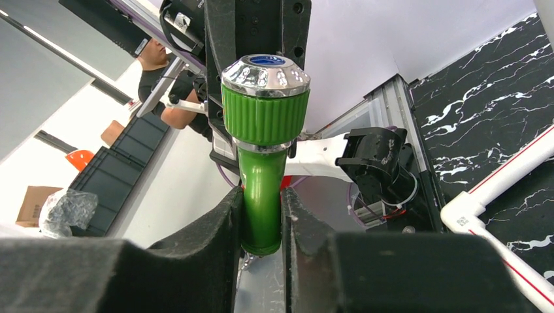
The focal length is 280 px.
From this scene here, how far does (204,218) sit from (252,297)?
60.7 centimetres

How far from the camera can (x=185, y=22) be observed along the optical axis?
27.1 centimetres

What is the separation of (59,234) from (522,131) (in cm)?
215.6

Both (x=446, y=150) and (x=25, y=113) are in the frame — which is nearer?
(x=446, y=150)

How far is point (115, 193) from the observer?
195.4 cm

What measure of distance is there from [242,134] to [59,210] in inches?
80.75

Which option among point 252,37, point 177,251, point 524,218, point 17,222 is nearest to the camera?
point 177,251

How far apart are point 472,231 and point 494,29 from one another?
41.2 cm

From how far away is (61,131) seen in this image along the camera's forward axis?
2159 mm

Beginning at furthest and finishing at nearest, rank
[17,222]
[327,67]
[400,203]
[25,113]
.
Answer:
[25,113], [17,222], [327,67], [400,203]

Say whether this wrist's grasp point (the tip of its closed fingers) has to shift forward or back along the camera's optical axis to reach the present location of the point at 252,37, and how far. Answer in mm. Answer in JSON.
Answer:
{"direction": "forward", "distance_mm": 56}

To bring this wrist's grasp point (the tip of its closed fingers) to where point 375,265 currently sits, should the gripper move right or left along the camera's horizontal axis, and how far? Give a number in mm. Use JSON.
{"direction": "right", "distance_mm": 19}

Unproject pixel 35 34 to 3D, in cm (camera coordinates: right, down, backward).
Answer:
(-200.2, -103.8, -232.0)

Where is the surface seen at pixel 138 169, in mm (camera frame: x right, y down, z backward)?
(-1046, 78, -2117)

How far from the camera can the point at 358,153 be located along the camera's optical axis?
0.40m

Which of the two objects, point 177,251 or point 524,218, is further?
point 524,218

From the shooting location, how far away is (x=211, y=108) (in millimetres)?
233

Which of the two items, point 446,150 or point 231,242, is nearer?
point 231,242

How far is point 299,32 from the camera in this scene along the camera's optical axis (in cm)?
20.6

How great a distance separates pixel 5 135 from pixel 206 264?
266.4 cm

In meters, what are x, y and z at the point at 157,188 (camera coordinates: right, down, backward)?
(-0.915, 0.224, -2.158)

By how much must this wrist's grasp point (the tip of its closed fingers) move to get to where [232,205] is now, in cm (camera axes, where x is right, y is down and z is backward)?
(-1.0, 0.1, 3.6)

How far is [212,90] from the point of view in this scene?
225 millimetres

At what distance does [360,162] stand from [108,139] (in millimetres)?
2183

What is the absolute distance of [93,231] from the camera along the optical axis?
1.78 metres

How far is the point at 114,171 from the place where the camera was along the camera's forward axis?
6.578 ft

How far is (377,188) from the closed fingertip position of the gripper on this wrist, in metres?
0.30
